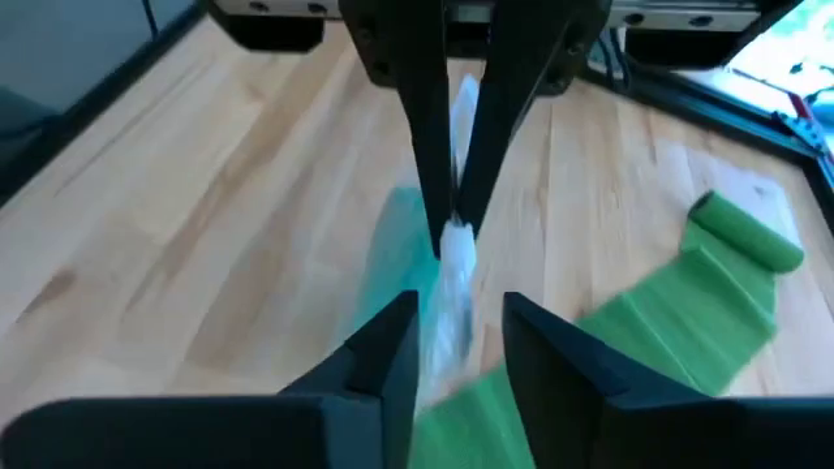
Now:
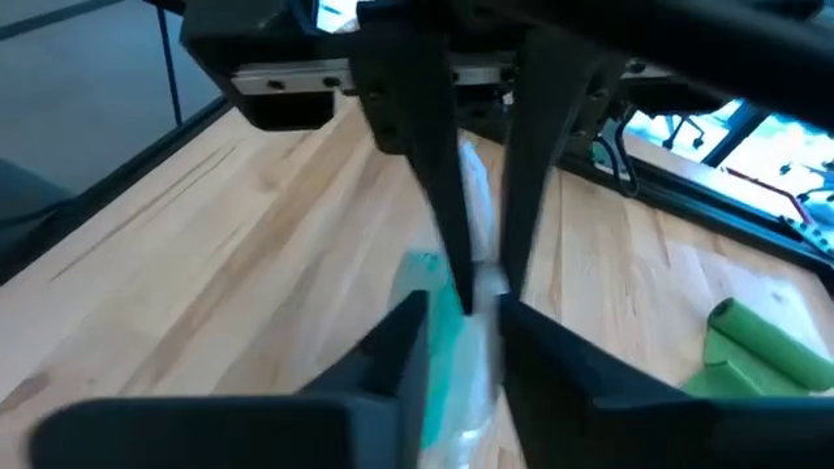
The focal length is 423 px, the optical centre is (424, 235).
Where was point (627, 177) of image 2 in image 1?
[620, 75]
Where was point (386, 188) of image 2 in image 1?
[373, 97]
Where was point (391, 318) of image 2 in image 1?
on the gripper
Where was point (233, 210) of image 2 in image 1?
[222, 120]
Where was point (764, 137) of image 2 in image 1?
[780, 35]
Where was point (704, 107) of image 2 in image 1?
moved
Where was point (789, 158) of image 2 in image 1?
[802, 57]
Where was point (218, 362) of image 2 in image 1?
[225, 260]
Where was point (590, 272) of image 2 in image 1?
[577, 171]
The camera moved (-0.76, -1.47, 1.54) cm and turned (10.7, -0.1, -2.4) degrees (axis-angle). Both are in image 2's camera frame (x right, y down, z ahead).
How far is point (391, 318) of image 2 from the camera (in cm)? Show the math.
Same point in image 1: it moves with the camera, so can't triangulate
Estimated depth ≈ 8.8 cm
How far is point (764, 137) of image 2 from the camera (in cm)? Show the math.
Same point in image 1: (780, 35)
Lens distortion: small
With the camera's turn undone = (780, 35) rotated by (-10.7, 0.1, 2.4) degrees = (765, 138)
Disparity in x = 765 - 764 = 1 px, too small to triangulate
Estimated depth ≈ 298.3 cm
